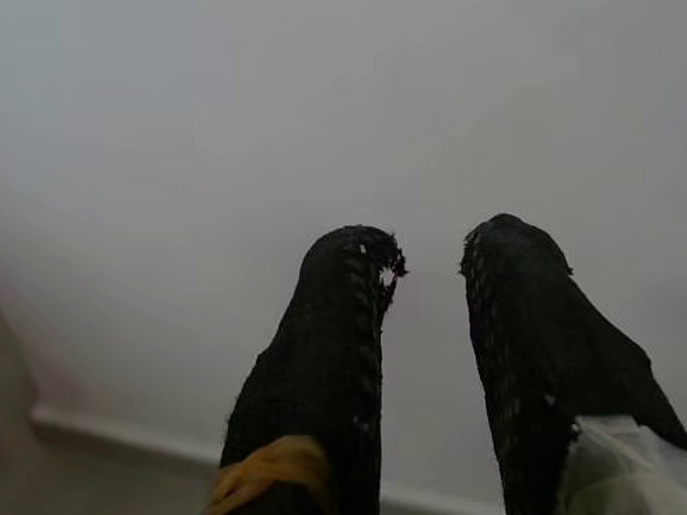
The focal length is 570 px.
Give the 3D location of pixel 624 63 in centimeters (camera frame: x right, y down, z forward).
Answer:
(19.3, -13.3, 37.3)

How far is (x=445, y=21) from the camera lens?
382mm

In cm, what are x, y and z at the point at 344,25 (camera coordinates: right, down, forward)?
(0.1, -16.6, 40.1)

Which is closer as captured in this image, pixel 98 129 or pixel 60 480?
pixel 98 129

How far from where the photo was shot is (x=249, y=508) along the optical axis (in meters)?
0.110

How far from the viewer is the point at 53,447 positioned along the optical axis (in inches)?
36.21

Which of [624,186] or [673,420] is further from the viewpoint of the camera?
[624,186]

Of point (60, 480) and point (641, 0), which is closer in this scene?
point (641, 0)

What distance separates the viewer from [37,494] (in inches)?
34.87

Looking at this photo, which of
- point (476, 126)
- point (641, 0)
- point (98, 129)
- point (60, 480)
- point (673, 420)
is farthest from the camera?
point (60, 480)

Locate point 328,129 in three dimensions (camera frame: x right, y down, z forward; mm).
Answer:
(-12, -104, 458)

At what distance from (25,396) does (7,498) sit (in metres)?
0.153

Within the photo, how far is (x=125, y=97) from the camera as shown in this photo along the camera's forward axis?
485 millimetres

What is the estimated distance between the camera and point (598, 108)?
15.64 inches

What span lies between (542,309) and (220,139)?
45.1 centimetres

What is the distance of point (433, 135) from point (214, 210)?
0.737 ft

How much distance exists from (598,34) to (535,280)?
0.359 metres

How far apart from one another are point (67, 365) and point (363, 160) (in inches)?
23.60

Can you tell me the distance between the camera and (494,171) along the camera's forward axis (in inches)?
17.63

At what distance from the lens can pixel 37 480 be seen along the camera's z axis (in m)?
0.894

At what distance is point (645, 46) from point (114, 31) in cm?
39.3

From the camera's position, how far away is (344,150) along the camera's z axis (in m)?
0.468

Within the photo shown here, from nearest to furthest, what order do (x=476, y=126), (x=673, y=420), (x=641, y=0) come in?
(x=673, y=420)
(x=641, y=0)
(x=476, y=126)
